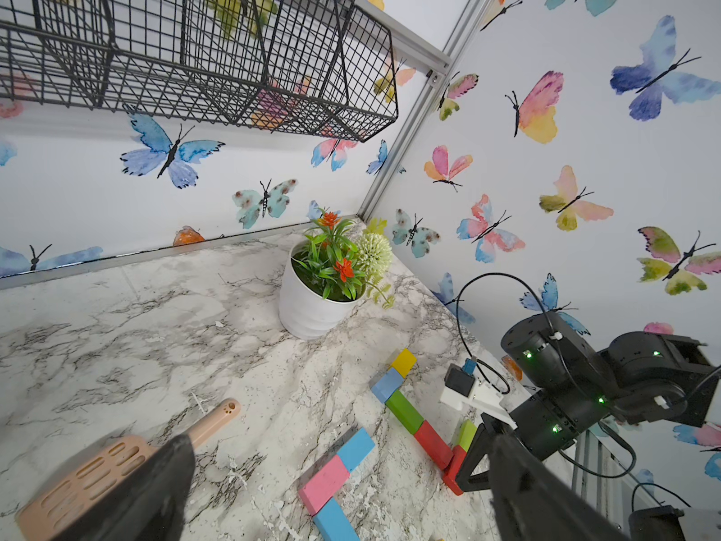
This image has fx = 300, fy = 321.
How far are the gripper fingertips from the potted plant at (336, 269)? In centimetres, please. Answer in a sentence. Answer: The gap between the jaw tips and the potted plant at (336, 269) is about 32.0 cm.
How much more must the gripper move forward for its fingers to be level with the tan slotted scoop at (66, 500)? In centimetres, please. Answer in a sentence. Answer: Counting only the direction the gripper points, the tan slotted scoop at (66, 500) is ahead of the jaw tips by 8.6 cm.
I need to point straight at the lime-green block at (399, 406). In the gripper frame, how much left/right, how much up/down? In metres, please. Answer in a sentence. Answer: In gripper coordinates, pointing the fingers straight at the lime-green block at (399, 406) calls for a shift of 0.096 m to the right and 0.302 m down.
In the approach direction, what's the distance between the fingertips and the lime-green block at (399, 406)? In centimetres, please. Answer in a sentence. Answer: Along the gripper's pointing direction, the lime-green block at (399, 406) lies ahead of the fingertips by 27.9 cm.
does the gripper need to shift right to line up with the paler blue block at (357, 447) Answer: Yes.
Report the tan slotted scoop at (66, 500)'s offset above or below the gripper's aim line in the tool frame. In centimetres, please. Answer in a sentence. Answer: For the arm to point straight at the tan slotted scoop at (66, 500), its up/down shift in the gripper's frame is 18.6 cm down.
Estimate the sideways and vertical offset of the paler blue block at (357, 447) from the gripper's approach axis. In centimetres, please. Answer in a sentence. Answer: To center the paler blue block at (357, 447) on the tool axis, the gripper moves 2.4 cm to the right and 29.0 cm down.
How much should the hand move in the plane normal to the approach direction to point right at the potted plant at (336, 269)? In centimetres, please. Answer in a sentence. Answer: The alignment correction needed for the potted plant at (336, 269) in the gripper's own frame is 0.3 cm to the left and 9.0 cm down.
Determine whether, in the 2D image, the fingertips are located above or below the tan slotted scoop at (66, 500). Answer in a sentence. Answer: The fingertips appear above the tan slotted scoop at (66, 500) in the 2D image.
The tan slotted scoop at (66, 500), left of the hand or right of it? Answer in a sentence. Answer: The side of the gripper that the tan slotted scoop at (66, 500) is on is the left.
